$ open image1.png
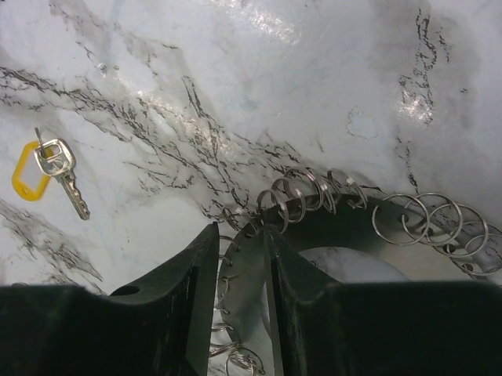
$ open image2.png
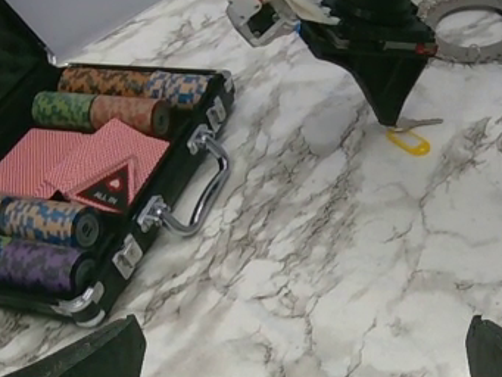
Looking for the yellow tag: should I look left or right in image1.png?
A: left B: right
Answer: A
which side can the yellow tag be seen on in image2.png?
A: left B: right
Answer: B
